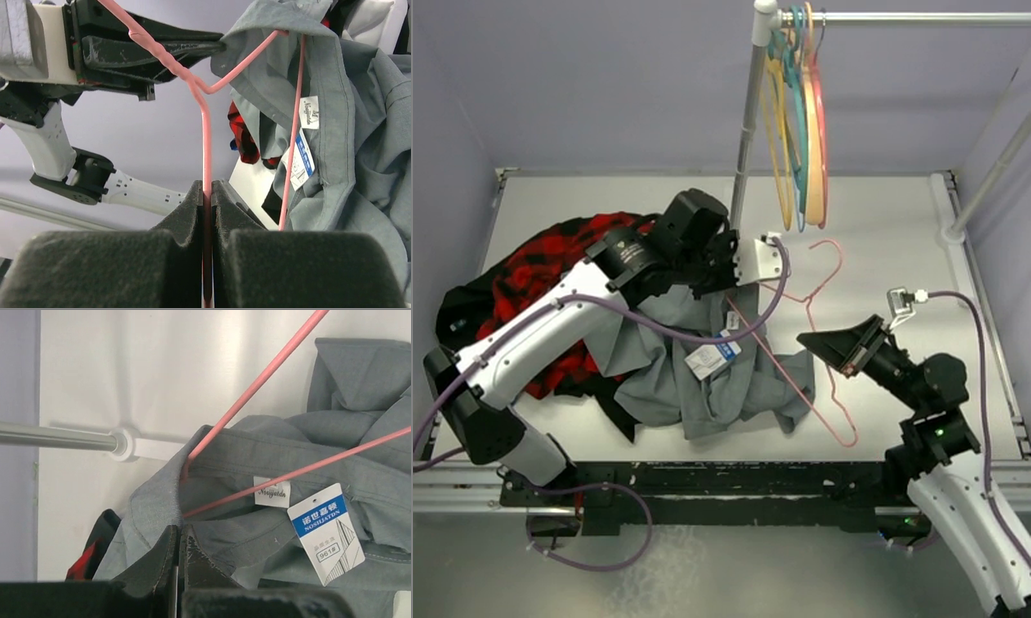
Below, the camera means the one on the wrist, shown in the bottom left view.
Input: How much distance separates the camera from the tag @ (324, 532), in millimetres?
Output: 247
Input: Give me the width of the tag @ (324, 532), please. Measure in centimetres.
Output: 4.9
